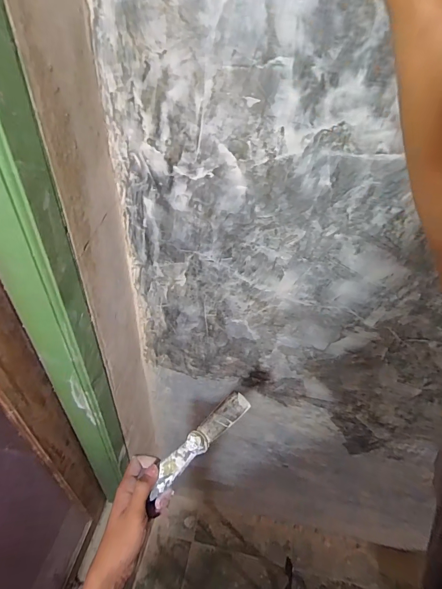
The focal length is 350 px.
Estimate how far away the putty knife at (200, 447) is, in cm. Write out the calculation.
Edges: (241, 393), (145, 506)
True size parallel to the image plane: about 21.6 cm
Size in the image = sqrt((241 - 145)^2 + (506 - 393)^2) = 148 px
Depth = focal length * true size / size in the image = 350 * 21.6 / 148 = 51.1 cm
